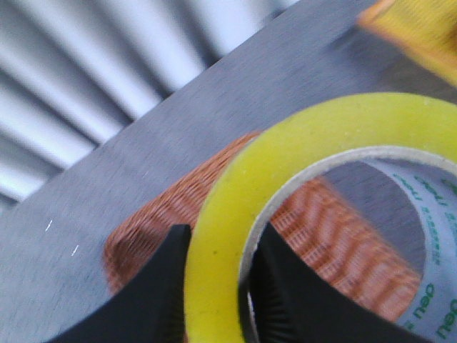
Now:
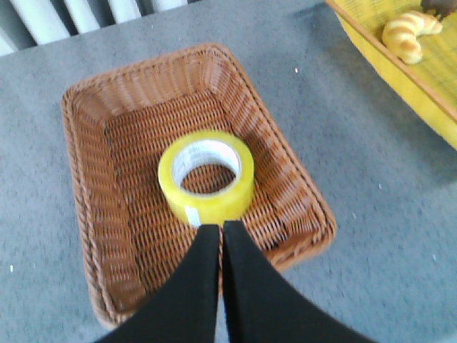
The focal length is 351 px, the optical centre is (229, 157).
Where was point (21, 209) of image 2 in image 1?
out of view
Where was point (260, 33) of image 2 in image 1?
[299, 84]
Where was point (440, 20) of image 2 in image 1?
out of view
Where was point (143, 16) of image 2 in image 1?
[162, 100]
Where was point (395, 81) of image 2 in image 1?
out of view
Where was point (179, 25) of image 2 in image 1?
[203, 101]
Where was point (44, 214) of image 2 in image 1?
out of view
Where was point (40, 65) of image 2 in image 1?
[73, 197]
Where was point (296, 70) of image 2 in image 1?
hidden
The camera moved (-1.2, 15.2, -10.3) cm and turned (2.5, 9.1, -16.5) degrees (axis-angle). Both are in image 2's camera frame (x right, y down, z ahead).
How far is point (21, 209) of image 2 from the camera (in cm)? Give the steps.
In image 1: out of view, so can't triangulate
Depth ≈ 44.2 cm
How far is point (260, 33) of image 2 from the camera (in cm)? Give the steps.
In image 1: (299, 84)
Lens distortion: small
With the camera's turn undone = (299, 84) rotated by (-2.5, -9.1, 16.5) degrees = (258, 115)
Disparity in y = 115 - 33 = 82 px
Pixels from centre = 115 - 157 = -42 px
Depth = (focal length * move down - pixels from centre * move ahead) / disparity = (351 * 15.2 - (-42) * (-10.3)) / 82 = (5335.2 - 432.6) / 82 = 4902.6 / 82 = 59.8 cm
